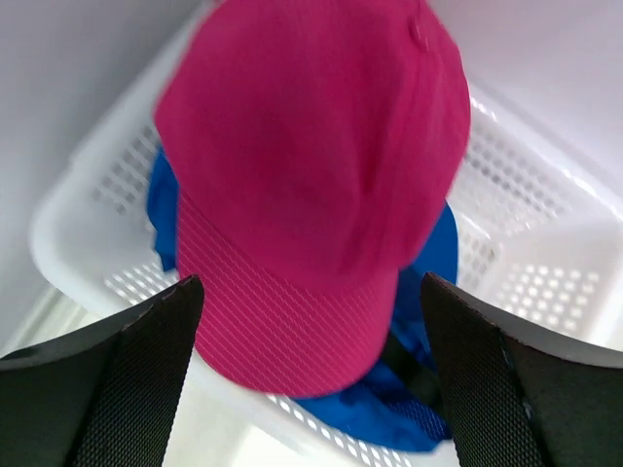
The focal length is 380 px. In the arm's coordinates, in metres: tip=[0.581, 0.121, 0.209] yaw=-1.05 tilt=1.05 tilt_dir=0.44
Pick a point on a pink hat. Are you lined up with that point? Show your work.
Pink hat: at (295, 238)
Spot straight below the gripper: (298, 286)
Error right in the image ~ -0.002 m
Error up in the image ~ 0.022 m
Image right, in the arm's axes = (cos(yaw), sin(yaw)) = (cos(-1.05), sin(-1.05)) = (0.498, -0.867)
Image up, in the arm's axes = (-sin(yaw), cos(yaw)) = (0.867, 0.498)
Move = error right * image right + error up * image up = -0.002 * (0.498, -0.867) + 0.022 * (0.867, 0.498) = (0.018, 0.013) m
Goal = tip + move = (0.581, 0.121) + (0.018, 0.013) = (0.599, 0.134) m
Length of the move = sqrt(0.018**2 + 0.013**2) = 0.022 m
Lined up (within 0.02 m)? 0.022 >= 0.02, so no
